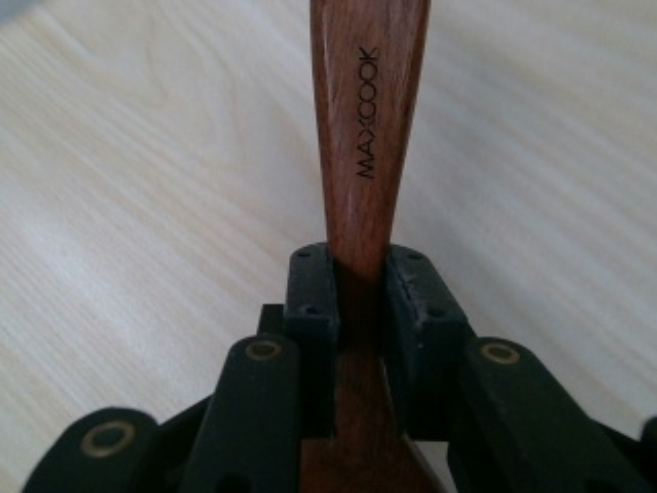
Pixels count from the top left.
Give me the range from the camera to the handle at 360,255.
0.089 meters
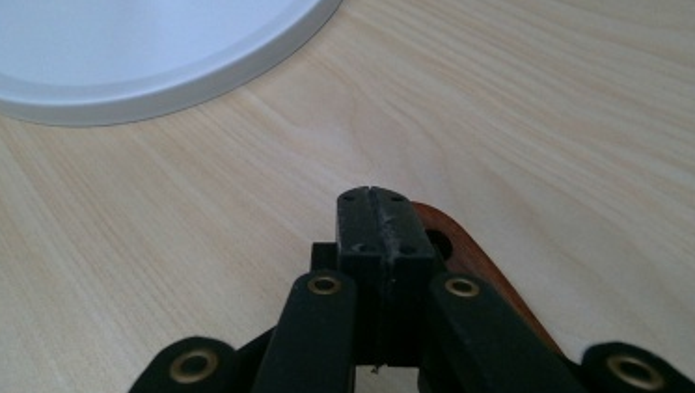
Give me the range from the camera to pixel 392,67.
0.162 meters
